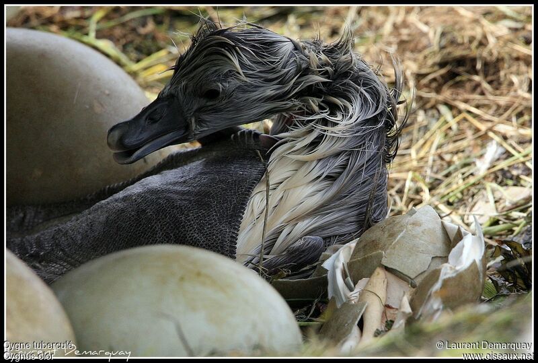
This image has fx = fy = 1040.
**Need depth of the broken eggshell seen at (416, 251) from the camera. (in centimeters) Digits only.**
50.6

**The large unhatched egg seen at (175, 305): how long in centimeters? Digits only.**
9.8

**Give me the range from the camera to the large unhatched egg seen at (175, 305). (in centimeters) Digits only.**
41.8

